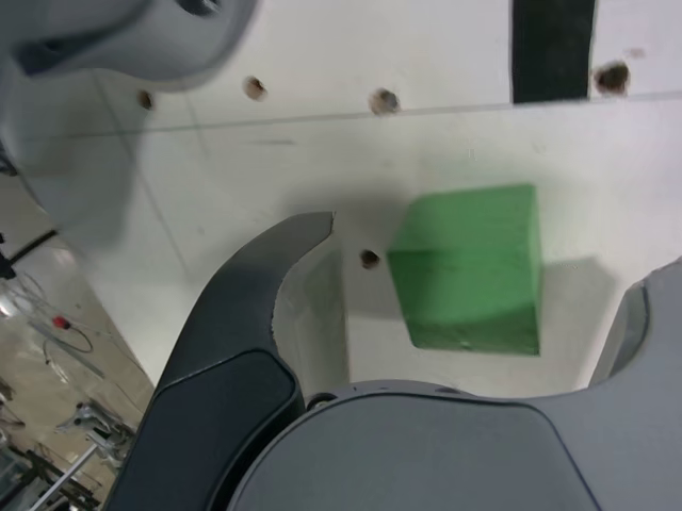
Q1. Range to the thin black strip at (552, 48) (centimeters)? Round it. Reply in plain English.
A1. The depth of the thin black strip at (552, 48) is 11cm.

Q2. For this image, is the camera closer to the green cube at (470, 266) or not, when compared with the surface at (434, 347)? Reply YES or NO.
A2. YES

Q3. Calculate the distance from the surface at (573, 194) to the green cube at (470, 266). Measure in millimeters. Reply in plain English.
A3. The distance separating the surface at (573, 194) and the green cube at (470, 266) is roughly 48mm.

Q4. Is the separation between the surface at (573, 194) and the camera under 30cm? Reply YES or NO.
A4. YES

